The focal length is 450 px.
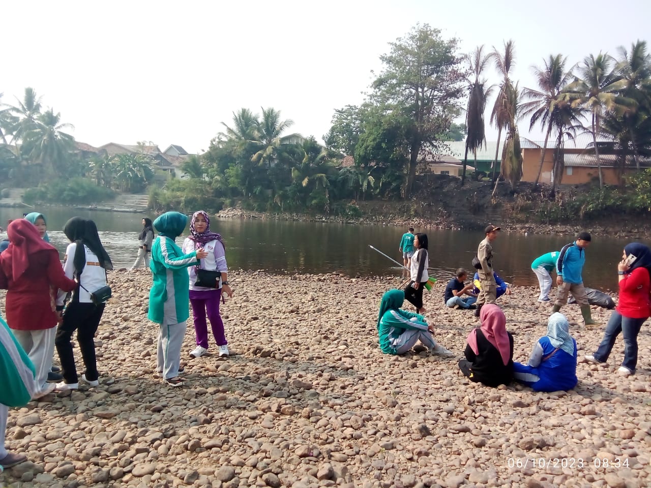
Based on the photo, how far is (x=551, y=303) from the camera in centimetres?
1122

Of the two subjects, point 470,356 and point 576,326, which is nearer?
point 470,356

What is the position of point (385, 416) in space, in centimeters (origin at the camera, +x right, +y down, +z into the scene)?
(58, 166, 429)

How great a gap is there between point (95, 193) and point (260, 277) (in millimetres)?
45954

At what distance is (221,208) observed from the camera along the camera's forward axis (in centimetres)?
4741

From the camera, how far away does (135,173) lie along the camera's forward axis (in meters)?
56.6

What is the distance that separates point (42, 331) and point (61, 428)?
3.36 feet

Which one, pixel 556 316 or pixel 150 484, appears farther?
pixel 556 316

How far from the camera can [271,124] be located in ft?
156

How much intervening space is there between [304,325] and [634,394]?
4994 mm

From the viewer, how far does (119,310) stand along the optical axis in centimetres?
906

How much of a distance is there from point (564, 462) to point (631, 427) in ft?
3.46

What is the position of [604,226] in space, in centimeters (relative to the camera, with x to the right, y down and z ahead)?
(2298, -140, 3669)

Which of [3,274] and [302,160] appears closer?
[3,274]

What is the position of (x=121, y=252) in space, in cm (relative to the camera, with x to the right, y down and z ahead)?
(-918, 40, 2005)

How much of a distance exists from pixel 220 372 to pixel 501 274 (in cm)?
1449

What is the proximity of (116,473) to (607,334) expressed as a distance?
19.2 ft

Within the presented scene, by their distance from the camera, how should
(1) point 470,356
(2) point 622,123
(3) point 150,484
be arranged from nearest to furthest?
(3) point 150,484, (1) point 470,356, (2) point 622,123

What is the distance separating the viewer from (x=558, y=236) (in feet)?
115

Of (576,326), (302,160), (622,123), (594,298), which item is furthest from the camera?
(302,160)

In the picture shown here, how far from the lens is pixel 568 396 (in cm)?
485

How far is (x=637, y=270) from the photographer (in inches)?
210

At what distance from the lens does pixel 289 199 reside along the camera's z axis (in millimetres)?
44656
